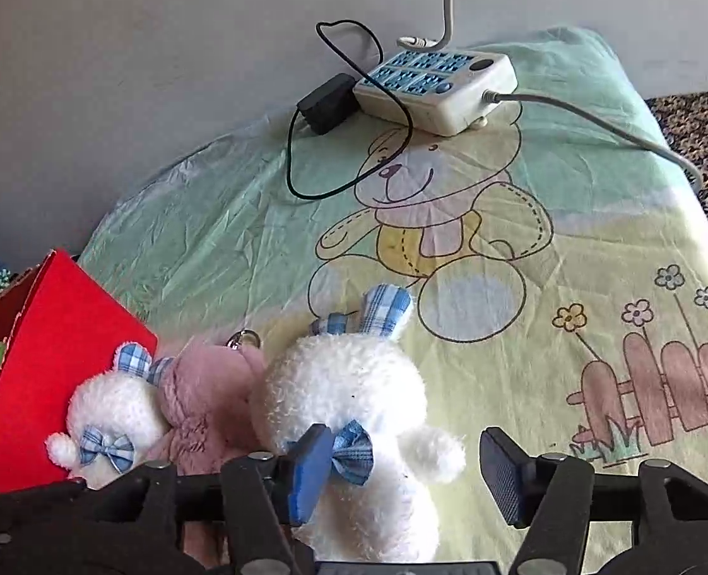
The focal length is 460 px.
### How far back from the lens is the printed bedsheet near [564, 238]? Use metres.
0.255

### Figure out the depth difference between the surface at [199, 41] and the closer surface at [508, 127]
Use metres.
0.164

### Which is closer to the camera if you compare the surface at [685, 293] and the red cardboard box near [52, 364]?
surface at [685, 293]

